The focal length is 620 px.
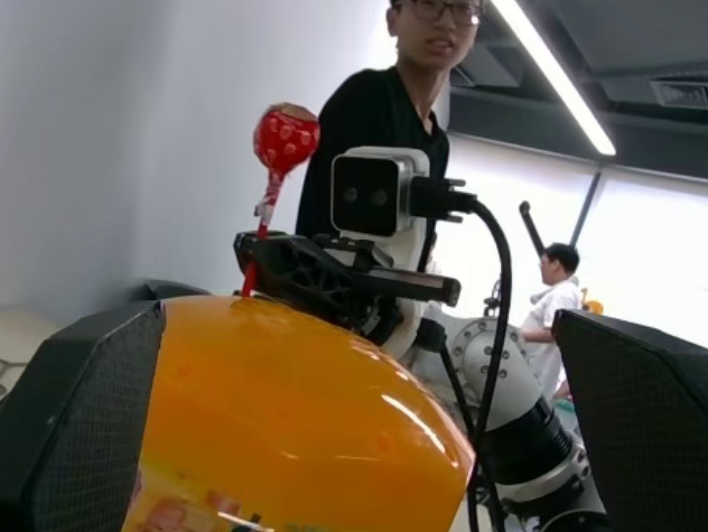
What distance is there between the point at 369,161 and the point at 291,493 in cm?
19.5

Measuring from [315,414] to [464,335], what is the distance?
0.249m

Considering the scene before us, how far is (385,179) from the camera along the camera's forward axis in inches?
12.07

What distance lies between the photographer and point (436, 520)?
0.164 m

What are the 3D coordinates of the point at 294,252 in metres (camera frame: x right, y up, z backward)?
(-0.026, 0.006, -0.266)

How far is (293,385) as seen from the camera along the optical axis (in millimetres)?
161

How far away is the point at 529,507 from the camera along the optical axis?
394 mm

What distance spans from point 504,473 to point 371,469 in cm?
27.4

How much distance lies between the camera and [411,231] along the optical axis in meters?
0.311

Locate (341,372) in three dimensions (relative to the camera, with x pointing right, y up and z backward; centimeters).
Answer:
(-0.4, -3.0, -17.1)

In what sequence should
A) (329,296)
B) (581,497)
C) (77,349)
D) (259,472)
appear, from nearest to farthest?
1. (77,349)
2. (259,472)
3. (329,296)
4. (581,497)

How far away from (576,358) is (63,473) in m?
0.077

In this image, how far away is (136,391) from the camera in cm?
8.7

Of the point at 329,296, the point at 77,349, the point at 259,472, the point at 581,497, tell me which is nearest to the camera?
the point at 77,349

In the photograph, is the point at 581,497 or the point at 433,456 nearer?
the point at 433,456

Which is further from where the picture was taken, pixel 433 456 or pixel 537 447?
pixel 537 447

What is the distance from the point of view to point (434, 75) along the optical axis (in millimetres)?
1026

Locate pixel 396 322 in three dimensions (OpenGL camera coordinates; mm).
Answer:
(20, -28, -305)

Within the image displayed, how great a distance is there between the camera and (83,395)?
2.59 inches

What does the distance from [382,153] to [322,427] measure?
0.200 metres

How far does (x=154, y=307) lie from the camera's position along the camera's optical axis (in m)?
0.101

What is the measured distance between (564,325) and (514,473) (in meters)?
0.319

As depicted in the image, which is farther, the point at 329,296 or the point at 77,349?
the point at 329,296
